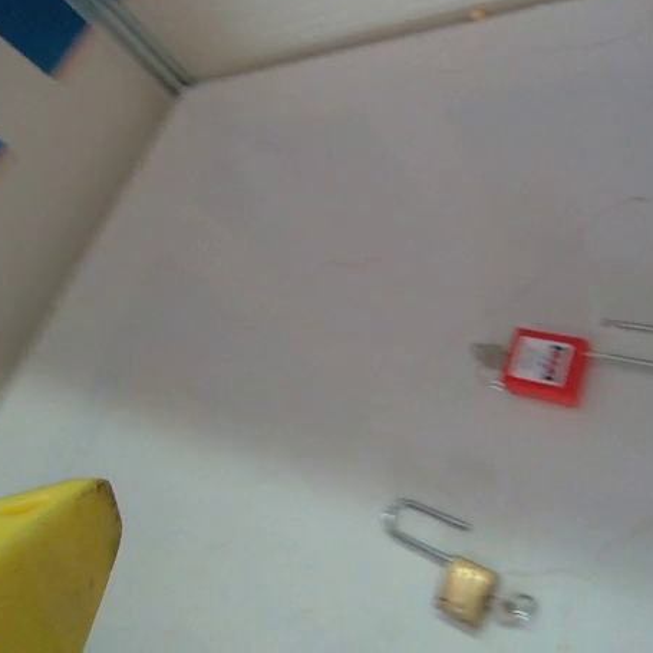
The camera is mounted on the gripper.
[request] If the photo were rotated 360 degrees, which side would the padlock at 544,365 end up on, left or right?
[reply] right
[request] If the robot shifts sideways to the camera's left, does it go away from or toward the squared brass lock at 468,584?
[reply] away from
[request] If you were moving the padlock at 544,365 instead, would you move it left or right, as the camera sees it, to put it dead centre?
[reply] left
